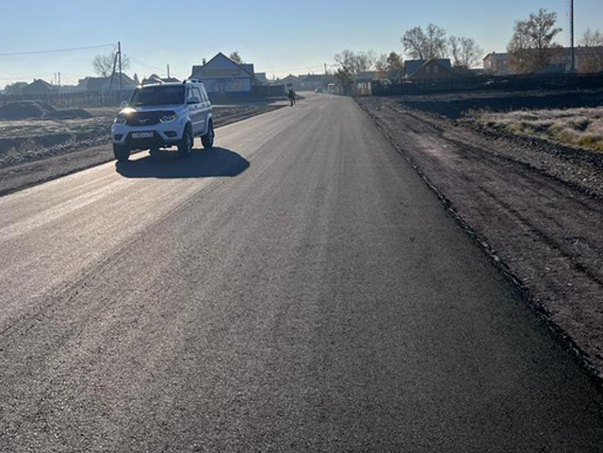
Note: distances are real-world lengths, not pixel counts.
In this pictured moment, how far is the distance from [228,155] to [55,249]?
12853mm

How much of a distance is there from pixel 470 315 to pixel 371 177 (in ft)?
31.2

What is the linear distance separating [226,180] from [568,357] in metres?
10.9

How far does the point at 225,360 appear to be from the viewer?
17.6 ft

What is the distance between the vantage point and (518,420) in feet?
14.4

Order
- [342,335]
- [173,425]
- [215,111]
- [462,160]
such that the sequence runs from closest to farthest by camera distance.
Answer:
1. [173,425]
2. [342,335]
3. [462,160]
4. [215,111]

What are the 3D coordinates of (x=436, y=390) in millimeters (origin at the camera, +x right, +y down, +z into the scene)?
(859, 1039, 4825)

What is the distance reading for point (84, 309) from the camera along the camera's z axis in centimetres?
665

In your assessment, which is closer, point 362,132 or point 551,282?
point 551,282

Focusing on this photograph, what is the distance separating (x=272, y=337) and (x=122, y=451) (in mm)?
2025

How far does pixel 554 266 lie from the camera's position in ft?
26.7

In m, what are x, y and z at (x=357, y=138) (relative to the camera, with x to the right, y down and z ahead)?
(2.02, -3.18, 27.35)

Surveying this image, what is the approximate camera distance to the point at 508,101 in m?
62.4

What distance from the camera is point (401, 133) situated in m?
29.9

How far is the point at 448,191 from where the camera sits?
14.0 m

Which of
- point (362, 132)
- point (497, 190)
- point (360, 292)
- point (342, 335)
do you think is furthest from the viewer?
point (362, 132)

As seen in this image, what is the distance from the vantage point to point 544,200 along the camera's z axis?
1255cm

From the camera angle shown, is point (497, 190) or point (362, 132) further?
point (362, 132)

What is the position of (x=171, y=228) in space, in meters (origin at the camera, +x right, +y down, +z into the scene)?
(-1.78, 0.03, 10.33)

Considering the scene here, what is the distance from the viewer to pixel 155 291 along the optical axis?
7.21 meters

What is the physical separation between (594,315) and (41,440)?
453cm

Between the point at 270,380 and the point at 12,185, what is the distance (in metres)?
12.4

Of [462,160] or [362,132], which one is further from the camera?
[362,132]
